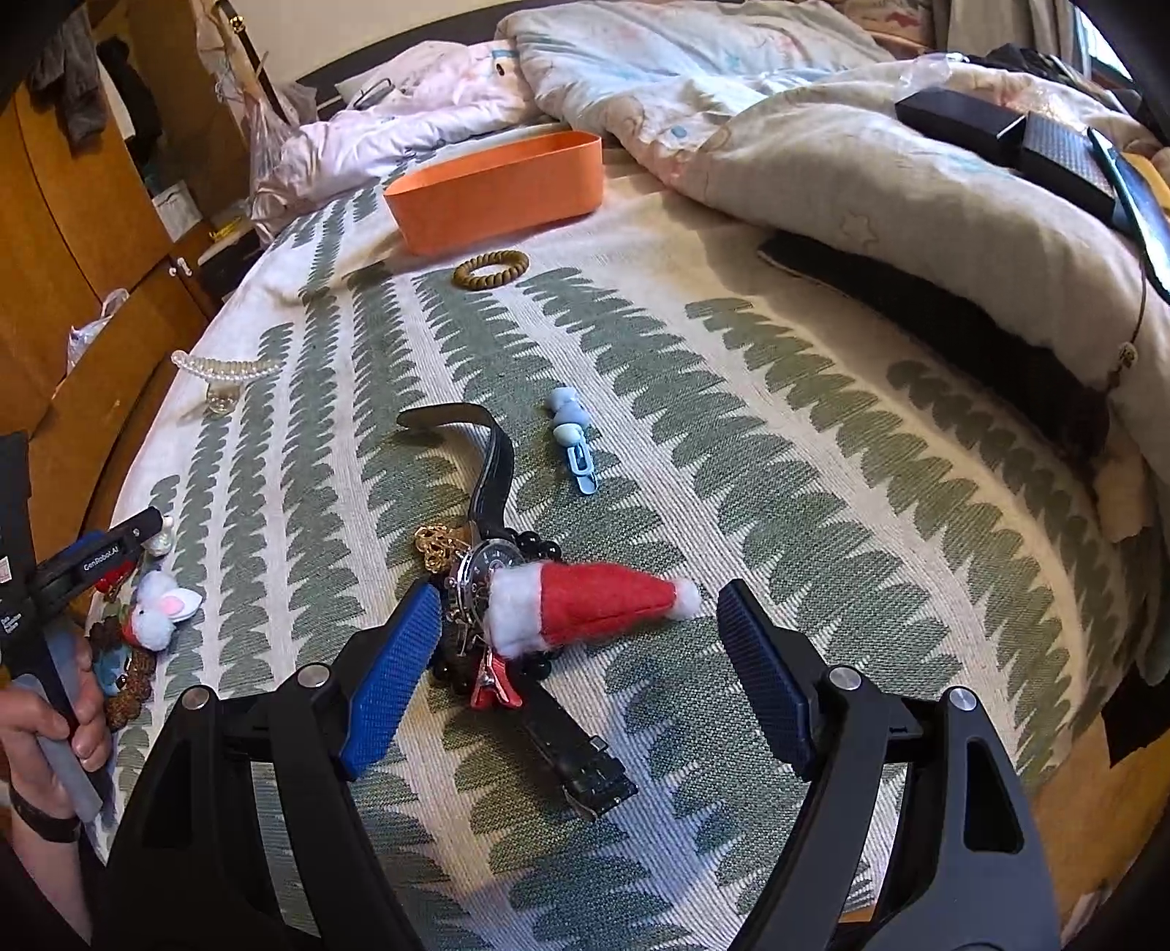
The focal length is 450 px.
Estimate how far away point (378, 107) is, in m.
0.76
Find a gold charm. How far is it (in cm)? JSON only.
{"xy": [436, 543], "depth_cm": 17.5}
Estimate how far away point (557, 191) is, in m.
0.33
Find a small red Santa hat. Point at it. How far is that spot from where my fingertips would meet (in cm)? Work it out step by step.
Where the fingertips would meet: at (581, 594), depth ~ 12.9 cm
Small red Santa hat: at (542, 606), depth ~ 12.4 cm
Ahead = object depth - fingertip depth = 12.4 - 12.9 = -0.5 cm
Right of the fingertips ~ -1.1 cm
Down from the fingertips ~ 0.2 cm
Total distance = sqrt(ahead**2 + right**2 + down**2) = sqrt((-0.5)**2 + (-1.1)**2 + 0.2**2) = 1.2 cm
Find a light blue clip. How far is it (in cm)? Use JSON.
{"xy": [570, 421], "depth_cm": 18.9}
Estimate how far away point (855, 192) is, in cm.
18.9
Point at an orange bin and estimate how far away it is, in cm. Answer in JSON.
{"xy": [538, 180], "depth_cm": 31.8}
